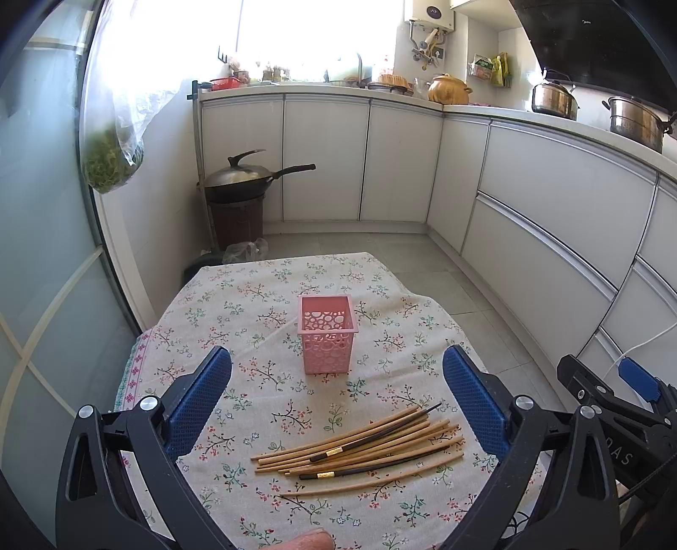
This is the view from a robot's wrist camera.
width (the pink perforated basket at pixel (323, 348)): 0.070 m.
